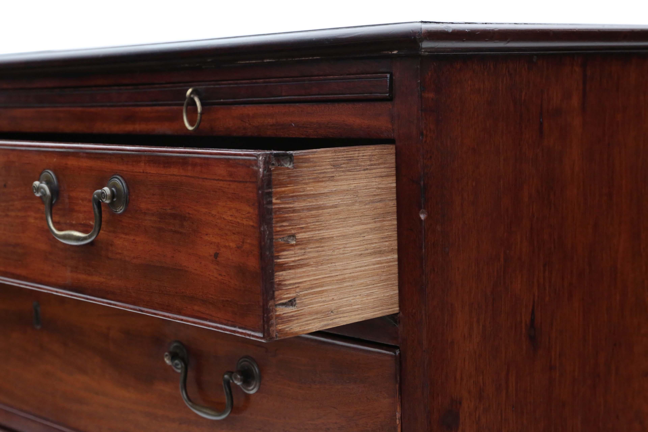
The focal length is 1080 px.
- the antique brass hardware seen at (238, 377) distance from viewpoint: 87.6 cm.
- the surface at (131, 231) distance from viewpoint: 79.7 cm.
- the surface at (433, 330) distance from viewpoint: 78.7 cm.
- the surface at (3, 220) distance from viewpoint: 90.2 cm.
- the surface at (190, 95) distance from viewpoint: 88.7 cm.
